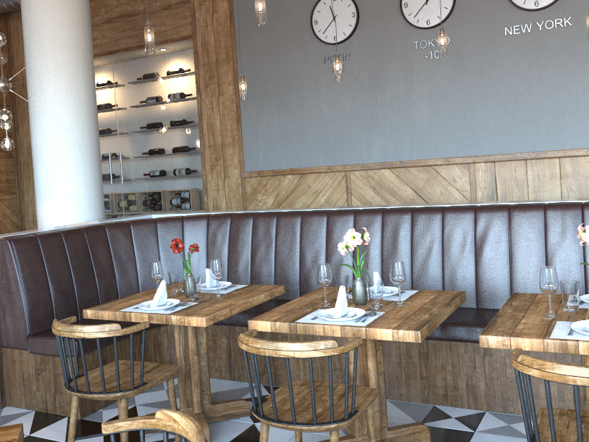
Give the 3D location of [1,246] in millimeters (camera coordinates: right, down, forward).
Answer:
(-1962, 172, 4262)

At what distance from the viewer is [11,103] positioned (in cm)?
927

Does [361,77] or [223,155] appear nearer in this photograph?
[361,77]

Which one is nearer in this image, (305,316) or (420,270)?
(305,316)

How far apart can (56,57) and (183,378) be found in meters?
3.20

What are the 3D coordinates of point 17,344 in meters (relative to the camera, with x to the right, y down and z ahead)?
(-1.84, 0.82, 4.27)

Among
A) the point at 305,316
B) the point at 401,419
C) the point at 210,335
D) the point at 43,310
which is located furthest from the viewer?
the point at 210,335

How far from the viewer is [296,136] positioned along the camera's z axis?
723 centimetres

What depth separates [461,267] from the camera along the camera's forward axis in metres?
4.25

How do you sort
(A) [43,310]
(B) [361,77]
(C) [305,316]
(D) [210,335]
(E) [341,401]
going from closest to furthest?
(E) [341,401], (C) [305,316], (A) [43,310], (D) [210,335], (B) [361,77]

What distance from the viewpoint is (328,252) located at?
4.70 m

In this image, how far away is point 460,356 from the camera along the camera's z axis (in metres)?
3.86

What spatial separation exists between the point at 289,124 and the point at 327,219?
9.04ft

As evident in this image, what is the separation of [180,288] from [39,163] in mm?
2448

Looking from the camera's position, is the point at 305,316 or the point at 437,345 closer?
the point at 305,316

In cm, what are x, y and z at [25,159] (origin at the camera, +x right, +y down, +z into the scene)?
(-396, -91, 931)

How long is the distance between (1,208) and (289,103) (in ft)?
15.5

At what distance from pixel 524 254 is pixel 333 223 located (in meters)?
1.33

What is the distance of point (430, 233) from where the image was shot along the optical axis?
4.36 m

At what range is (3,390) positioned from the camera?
438cm

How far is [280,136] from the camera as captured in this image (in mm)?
7329

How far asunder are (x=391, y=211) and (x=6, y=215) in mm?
6755

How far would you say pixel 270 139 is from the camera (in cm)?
740
